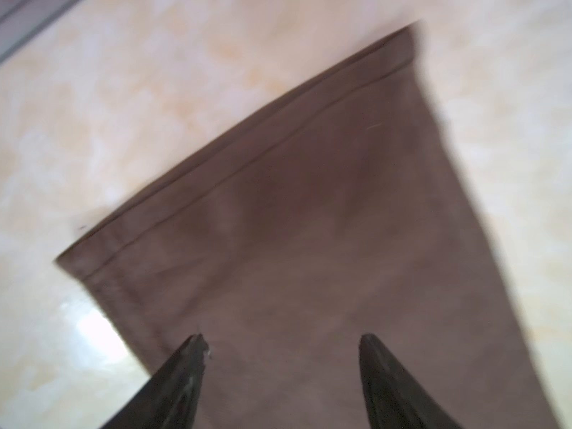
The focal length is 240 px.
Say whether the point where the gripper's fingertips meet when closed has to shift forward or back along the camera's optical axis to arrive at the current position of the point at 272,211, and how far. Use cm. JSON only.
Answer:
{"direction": "forward", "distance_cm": 4.0}

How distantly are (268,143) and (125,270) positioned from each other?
97 mm

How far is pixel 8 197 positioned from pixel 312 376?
0.181m

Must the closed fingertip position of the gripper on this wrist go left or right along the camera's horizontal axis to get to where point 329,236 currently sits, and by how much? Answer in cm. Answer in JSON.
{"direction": "right", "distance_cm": 2.8}

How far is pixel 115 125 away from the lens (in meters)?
0.116

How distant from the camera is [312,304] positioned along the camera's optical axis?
145 mm

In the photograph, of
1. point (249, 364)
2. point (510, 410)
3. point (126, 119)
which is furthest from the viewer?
point (510, 410)

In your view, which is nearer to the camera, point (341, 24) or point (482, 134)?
point (341, 24)

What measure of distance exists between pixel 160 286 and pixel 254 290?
0.050m

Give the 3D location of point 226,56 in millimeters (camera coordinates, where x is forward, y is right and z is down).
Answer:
(125, -31, -78)

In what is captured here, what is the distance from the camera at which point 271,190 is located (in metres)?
0.134

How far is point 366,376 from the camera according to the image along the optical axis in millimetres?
89

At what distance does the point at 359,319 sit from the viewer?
0.498 ft

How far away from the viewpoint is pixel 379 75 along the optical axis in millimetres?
143

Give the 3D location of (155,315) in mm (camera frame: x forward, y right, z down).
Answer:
(127, -70, 50)

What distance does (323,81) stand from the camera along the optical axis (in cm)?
13.6

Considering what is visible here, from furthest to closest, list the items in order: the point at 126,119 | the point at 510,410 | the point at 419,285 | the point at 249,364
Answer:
1. the point at 510,410
2. the point at 419,285
3. the point at 249,364
4. the point at 126,119

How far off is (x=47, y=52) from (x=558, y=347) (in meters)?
0.373

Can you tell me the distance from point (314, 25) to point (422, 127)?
0.086 m

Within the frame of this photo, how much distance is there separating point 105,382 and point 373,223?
16.8 cm

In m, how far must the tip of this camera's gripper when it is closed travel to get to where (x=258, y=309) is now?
0.044

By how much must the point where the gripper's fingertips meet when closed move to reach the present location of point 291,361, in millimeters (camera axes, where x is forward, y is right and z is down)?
(49, 5, 33)

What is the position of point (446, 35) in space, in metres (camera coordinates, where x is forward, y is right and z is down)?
(0.151, 0.100, -0.104)

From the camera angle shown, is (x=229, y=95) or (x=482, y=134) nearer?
(x=229, y=95)

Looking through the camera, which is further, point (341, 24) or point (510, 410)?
point (510, 410)

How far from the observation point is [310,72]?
13.5 centimetres

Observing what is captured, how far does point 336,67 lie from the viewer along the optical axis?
0.137 metres
